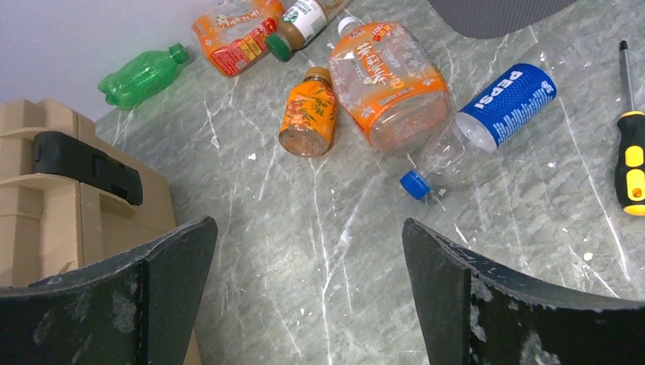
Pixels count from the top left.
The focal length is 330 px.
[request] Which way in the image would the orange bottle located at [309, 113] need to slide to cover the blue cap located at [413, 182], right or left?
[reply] right
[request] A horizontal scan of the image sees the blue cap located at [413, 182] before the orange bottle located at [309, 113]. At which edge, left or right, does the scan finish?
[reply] left
